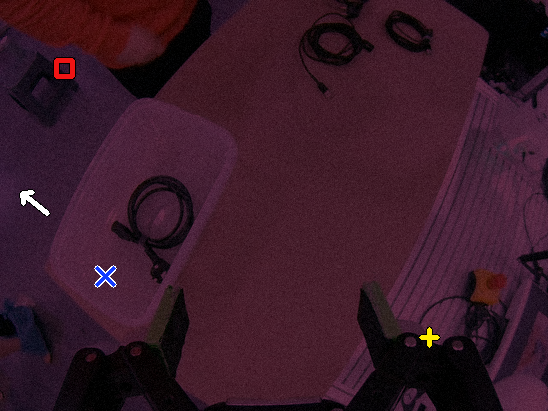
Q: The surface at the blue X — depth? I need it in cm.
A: 50.2 cm
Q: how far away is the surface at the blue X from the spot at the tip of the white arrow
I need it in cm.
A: 159.3 cm
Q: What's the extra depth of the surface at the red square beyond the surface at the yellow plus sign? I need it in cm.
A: 98.2 cm
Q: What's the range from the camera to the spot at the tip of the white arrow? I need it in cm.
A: 147.1 cm
